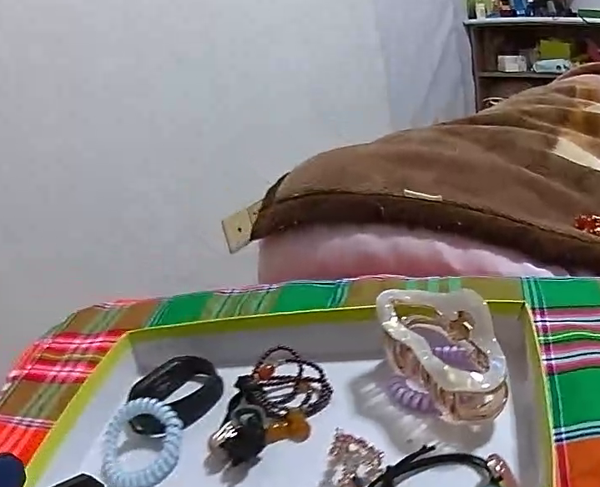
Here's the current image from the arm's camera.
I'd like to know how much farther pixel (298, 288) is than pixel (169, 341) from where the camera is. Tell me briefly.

That's about 5.7 cm.

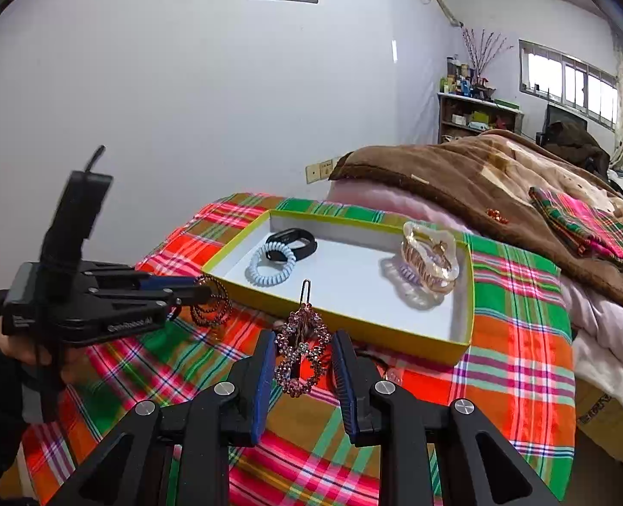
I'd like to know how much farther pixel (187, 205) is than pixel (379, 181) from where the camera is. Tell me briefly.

That's about 42.2 cm.

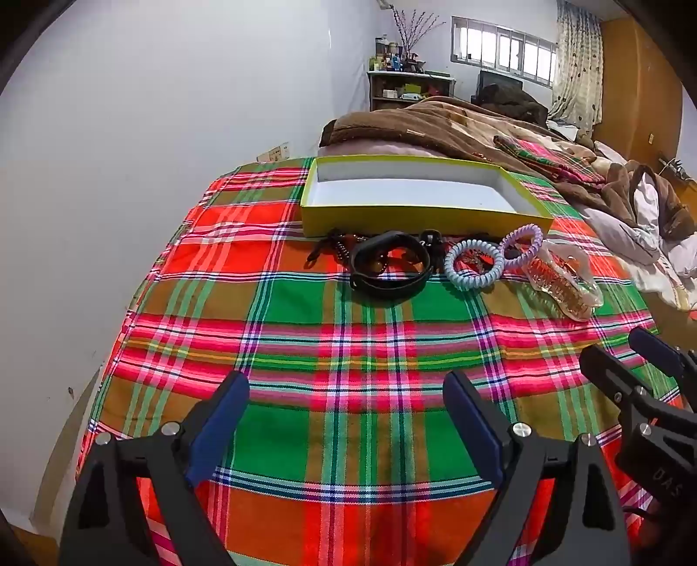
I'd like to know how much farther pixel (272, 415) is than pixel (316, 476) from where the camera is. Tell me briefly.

That's about 2.3 cm.

